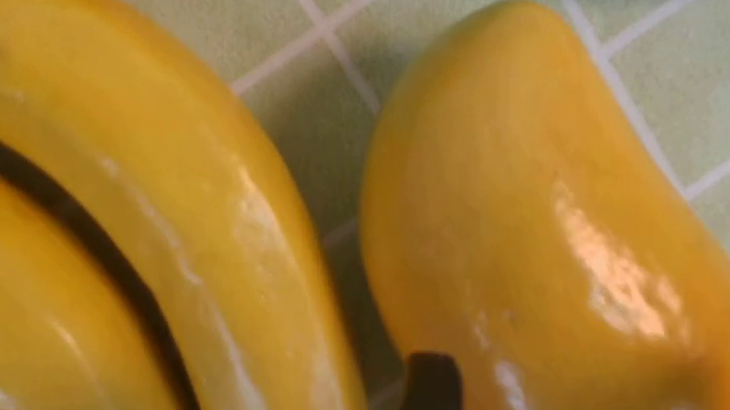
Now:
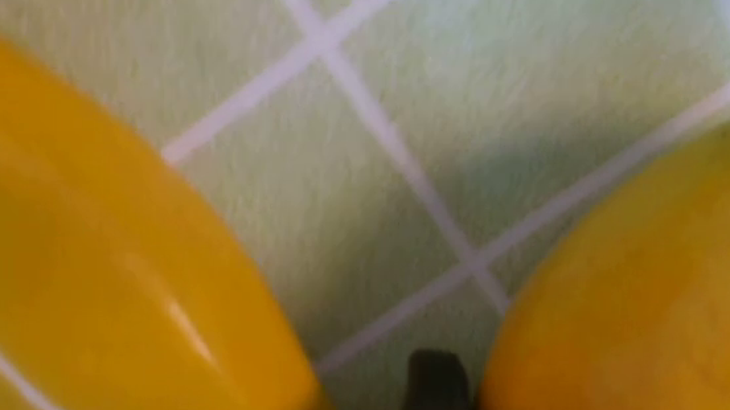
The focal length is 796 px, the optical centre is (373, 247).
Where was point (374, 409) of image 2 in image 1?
[350, 279]
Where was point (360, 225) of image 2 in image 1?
[343, 148]
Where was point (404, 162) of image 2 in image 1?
[372, 106]
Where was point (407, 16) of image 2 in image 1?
[375, 16]
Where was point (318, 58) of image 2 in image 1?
[320, 40]
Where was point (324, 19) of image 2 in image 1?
[324, 16]
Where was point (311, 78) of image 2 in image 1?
[315, 52]
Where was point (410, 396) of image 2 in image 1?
on the gripper
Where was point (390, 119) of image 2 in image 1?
[364, 79]
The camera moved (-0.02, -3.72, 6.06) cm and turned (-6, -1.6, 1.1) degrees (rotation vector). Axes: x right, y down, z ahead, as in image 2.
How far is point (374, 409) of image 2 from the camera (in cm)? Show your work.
Same point in image 1: (350, 279)
Lens distortion: small
Corrected for the turn = (350, 279) rotated by (6, 1.6, -1.1) degrees = (372, 196)
Disparity in y = 196 - 409 = -213 px
Pixels from centre = 196 - 247 = -51 px
Depth = (focal length * move down - pixels from centre * move ahead) / disparity = (796 * (-3.72) - (-51) * 6.06) / (-213) = (-2961.12 - (-309.06)) / (-213) = -2652.06 / (-213) = 12.5 cm
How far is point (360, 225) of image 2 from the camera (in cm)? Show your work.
Same point in image 1: (343, 148)
Lens distortion: small
Corrected for the turn = (343, 148) rotated by (6, 1.6, -1.1) degrees = (362, 62)
Disparity in y = 62 - 225 = -163 px
Pixels from centre = 62 - 247 = -185 px
Depth = (focal length * move down - pixels from centre * move ahead) / disparity = (796 * (-3.72) - (-185) * 6.06) / (-163) = (-2961.12 - (-1121.1)) / (-163) = -1840.02 / (-163) = 11.3 cm
